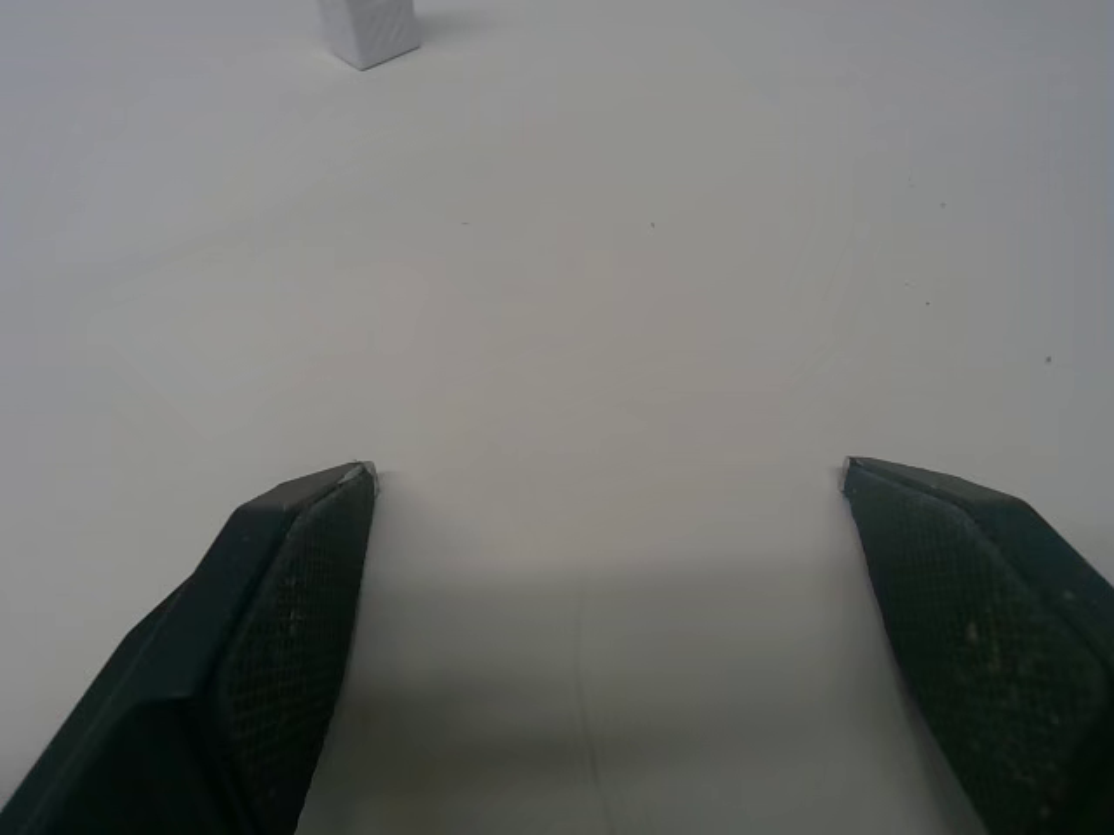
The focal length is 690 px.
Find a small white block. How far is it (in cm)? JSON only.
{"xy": [369, 28], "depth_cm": 17.4}
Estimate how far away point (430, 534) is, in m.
0.10
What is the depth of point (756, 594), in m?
0.09
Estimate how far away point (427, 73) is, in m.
0.18
